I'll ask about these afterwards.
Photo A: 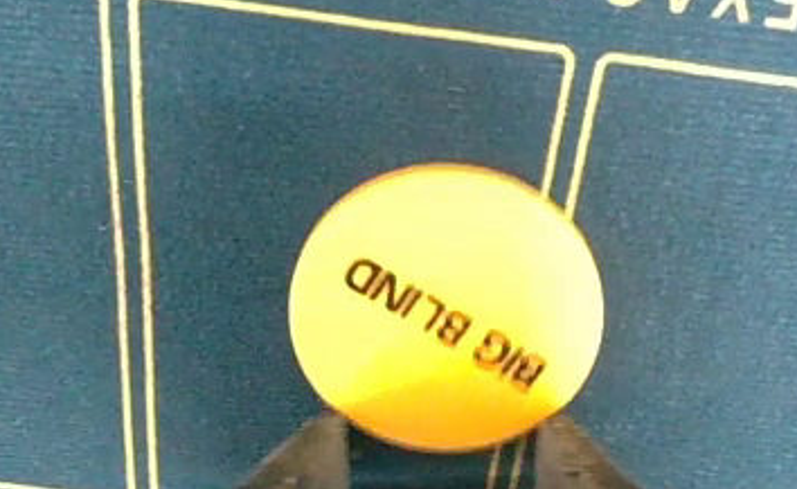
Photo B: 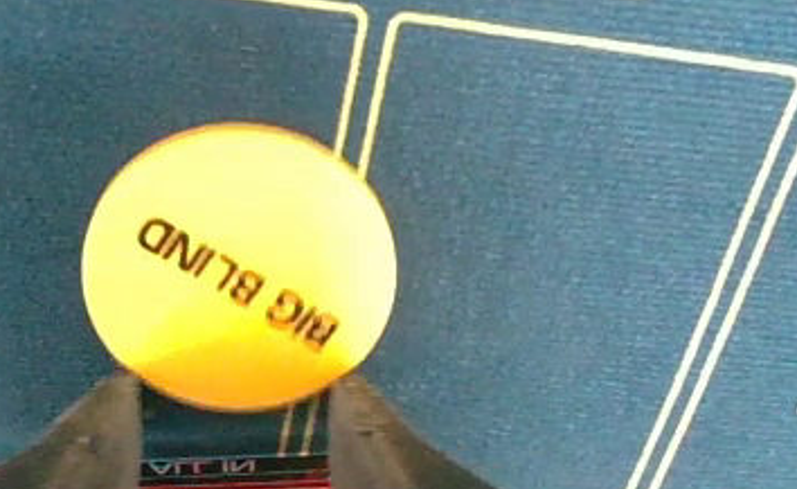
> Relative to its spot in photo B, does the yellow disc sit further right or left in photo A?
right
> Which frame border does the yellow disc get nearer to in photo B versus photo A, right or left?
left
